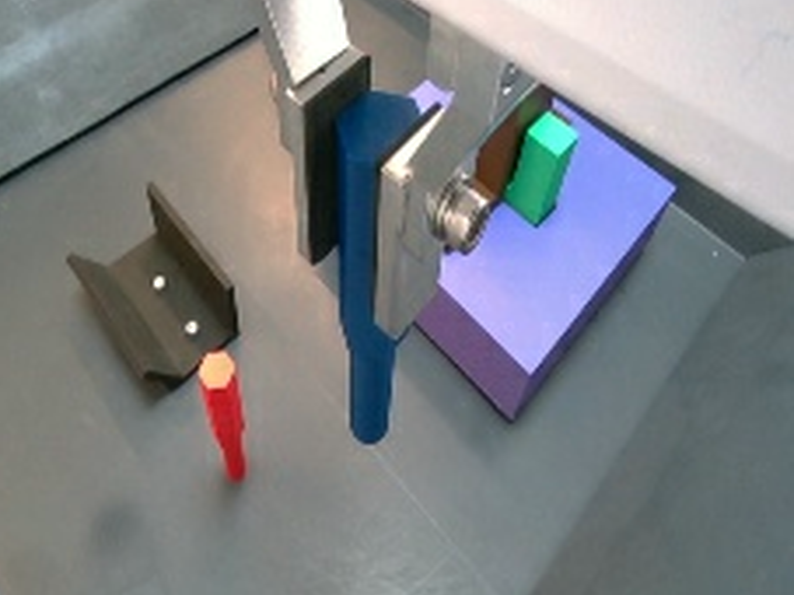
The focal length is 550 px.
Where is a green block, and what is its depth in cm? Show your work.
Pixel: (547, 152)
Opposite edges: (520, 161), (560, 175)
Span in the image = sqrt((560 - 520)^2 + (175 - 161)^2) = 42 px
True span: about 3.2 cm
Distance = focal length * true span / span in the image = 550 * 3.2 / 42 = 41.9 cm
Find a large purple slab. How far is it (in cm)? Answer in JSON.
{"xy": [505, 313], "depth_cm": 42.0}
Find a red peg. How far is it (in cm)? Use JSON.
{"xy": [222, 390], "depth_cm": 32.9}
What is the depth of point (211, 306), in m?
0.469
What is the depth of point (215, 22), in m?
0.635
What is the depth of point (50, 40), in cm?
54.7
